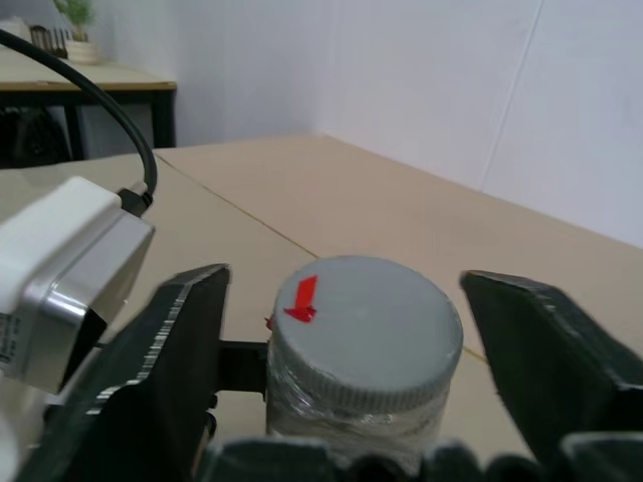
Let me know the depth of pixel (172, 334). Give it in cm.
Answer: Estimated at 6.6 centimetres.
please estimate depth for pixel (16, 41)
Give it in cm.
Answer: Its depth is about 15.1 centimetres.
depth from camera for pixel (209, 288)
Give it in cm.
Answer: The depth is 8.8 centimetres.
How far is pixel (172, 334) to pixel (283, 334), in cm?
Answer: Estimated: 2.3 centimetres.
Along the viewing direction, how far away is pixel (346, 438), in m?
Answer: 0.081 metres or so.
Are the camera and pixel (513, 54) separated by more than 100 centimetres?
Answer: no
